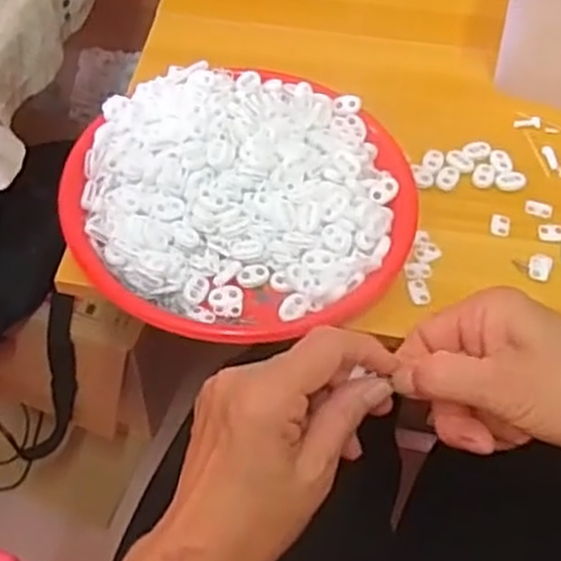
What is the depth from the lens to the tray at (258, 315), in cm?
55.2
